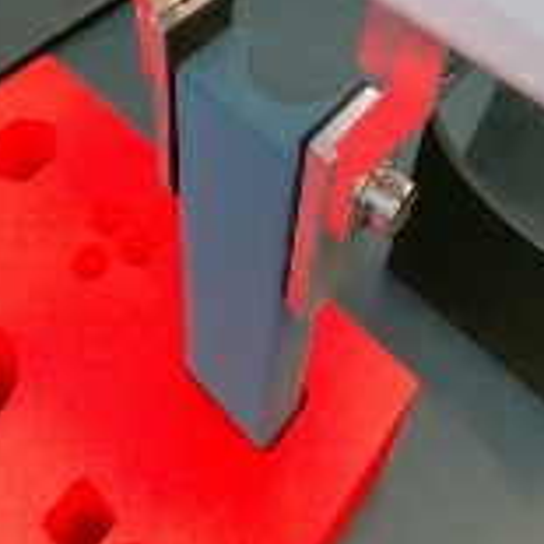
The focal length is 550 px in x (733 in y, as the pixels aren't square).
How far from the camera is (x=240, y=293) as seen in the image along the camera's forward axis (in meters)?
0.148

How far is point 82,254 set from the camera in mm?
224

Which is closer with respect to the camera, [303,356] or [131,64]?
[303,356]

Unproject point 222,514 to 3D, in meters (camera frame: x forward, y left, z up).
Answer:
(0.173, 0.016, -0.059)

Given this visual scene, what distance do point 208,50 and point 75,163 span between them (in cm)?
13.9

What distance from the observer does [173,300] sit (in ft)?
0.703

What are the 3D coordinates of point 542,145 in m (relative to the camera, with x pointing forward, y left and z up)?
(0.318, -0.145, 0.051)

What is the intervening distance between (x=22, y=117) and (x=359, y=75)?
0.217 meters

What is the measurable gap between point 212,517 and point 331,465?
42mm

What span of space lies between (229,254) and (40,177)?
0.461 ft

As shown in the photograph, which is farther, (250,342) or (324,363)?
(324,363)

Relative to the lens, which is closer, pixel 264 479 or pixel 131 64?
pixel 264 479

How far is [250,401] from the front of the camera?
0.552 feet

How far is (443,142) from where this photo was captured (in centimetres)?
24.6

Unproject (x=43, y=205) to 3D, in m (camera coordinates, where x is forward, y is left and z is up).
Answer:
(0.234, 0.100, 0.022)

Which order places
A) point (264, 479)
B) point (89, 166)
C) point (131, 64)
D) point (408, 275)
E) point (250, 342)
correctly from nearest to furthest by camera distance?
point (250, 342), point (264, 479), point (89, 166), point (408, 275), point (131, 64)

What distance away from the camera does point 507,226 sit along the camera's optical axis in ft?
0.791

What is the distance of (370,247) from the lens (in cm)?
30.5

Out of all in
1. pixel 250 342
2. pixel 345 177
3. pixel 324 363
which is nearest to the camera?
pixel 345 177

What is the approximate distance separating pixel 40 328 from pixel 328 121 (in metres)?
0.135

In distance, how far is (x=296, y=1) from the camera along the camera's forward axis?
1.373 feet

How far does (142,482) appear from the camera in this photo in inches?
6.90

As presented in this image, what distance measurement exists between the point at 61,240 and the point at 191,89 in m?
0.122
